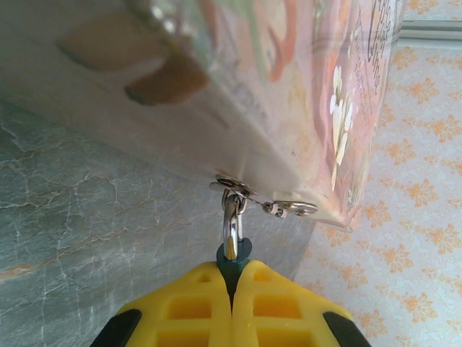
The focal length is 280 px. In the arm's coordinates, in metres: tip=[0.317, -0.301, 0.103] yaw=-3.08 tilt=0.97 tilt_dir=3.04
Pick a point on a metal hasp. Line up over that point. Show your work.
Metal hasp: at (233, 253)
Spot straight below the gripper: (80, 190)
Offset right in the image ≈ 0.002 m
Offset up in the image ≈ 0.010 m, ignoring height (the point only appears below the landing spot because of the viewpoint)
Image right, in the arm's axes = (cos(yaw), sin(yaw)) = (cos(-3.08), sin(-3.08)) = (-0.998, -0.062)
Image up, in the arm's axes = (-sin(yaw), cos(yaw)) = (0.062, -0.998)
Move = offset right × image right + offset up × image up = 0.002 × (-0.998, -0.062) + 0.010 × (0.062, -0.998) = (-0.001, -0.010) m
Goal = tip + move = (0.317, -0.301) + (-0.001, -0.010) = (0.316, -0.311) m
Distance to move = √((-0.001)² + (-0.010)²) = 0.010 m
Lined up already (within 0.02 m)? 0.010 < 0.02, so yes
